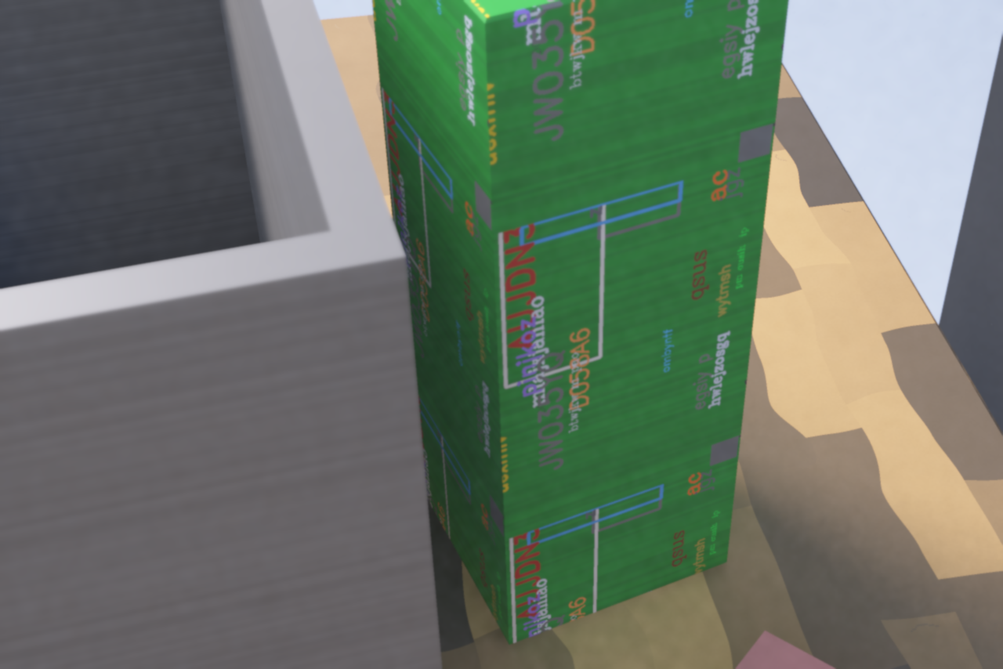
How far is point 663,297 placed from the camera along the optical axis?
0.364 m

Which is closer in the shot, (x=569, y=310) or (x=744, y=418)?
(x=569, y=310)

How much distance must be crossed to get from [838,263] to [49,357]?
0.408m

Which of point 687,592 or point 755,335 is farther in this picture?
point 755,335

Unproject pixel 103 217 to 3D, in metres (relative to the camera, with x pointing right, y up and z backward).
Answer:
(-0.145, 0.043, -0.527)

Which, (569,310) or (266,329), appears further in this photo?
(569,310)

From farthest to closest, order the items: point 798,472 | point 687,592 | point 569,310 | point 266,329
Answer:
point 798,472 > point 687,592 > point 569,310 > point 266,329

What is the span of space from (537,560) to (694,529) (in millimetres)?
52

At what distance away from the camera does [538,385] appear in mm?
364

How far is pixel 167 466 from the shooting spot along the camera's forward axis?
0.723 ft

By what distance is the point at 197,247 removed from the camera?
0.546m

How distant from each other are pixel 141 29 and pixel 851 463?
0.277 metres

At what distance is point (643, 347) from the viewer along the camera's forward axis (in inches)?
14.64

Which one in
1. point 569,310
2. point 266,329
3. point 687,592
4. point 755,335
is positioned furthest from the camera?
point 755,335

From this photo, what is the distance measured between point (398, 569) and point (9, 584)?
63 mm

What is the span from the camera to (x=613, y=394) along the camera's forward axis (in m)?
0.378

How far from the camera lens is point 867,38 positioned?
223.7cm

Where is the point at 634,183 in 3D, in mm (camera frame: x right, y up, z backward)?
(31, 35, -337)

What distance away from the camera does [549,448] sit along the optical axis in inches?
14.97

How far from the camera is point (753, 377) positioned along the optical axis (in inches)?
20.16

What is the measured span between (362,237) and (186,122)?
320 mm

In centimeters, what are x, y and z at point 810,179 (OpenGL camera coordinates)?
(12.9, 6.5, -60.4)

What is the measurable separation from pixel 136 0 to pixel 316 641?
29.2 centimetres
